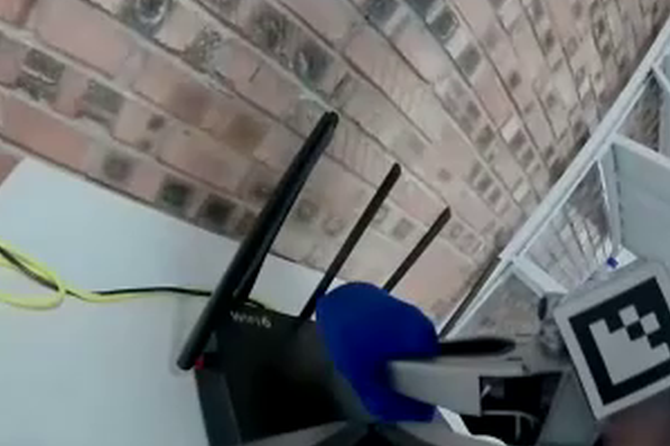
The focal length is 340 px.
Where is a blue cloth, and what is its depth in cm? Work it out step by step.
Location: (366, 326)
Edge pixels: (328, 351), (438, 351)
Size in pixels = 438 - 328 = 110 px
True size ~ 8.3 cm
Distance = focal length * true size / size in pixels = 340 * 8.3 / 110 = 25.7 cm
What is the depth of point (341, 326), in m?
0.246
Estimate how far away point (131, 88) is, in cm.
32.4
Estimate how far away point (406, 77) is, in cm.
49.7
